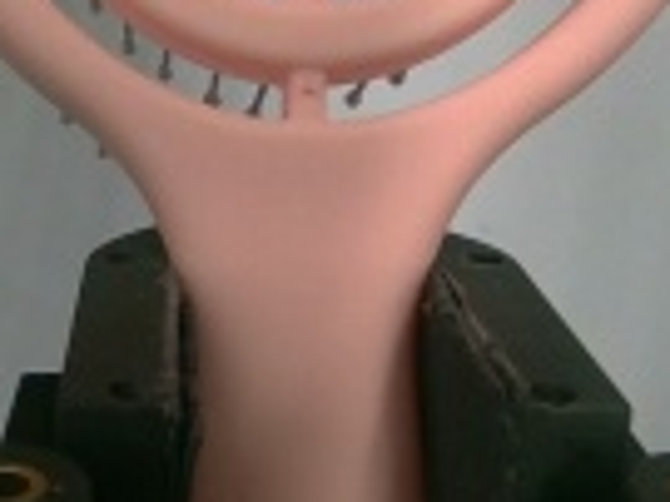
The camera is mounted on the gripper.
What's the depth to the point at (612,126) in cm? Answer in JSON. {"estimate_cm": 22.7}
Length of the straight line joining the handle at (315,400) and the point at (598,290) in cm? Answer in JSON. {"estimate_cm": 15.2}
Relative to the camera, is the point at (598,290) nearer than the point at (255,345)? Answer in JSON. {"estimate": false}
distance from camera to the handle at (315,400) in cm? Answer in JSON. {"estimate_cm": 7.8}
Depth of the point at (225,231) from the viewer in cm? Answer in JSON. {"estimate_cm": 7.9}
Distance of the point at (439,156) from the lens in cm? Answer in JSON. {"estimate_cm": 8.1}
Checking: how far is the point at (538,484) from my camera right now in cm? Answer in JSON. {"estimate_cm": 6.7}
